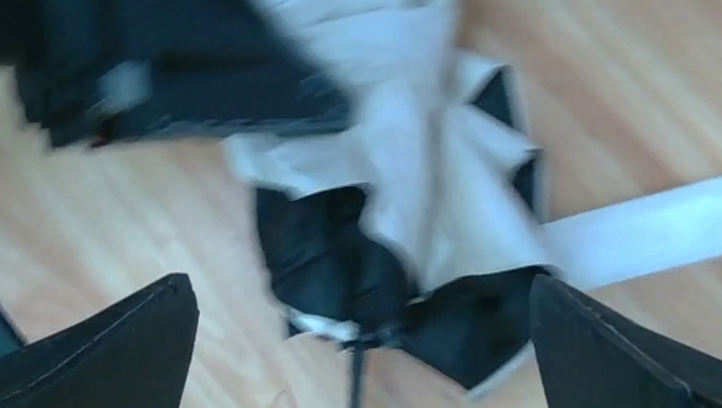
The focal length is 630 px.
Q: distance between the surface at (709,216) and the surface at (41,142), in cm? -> Around 29.8 cm.
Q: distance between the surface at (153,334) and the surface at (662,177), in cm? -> Around 20.7 cm.
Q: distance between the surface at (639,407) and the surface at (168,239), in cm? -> Around 23.6 cm.
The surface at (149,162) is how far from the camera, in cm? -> It's 29.0 cm away.
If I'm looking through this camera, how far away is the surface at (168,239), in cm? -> Maybe 28.8 cm.
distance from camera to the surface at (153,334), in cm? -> Looks like 12.1 cm.
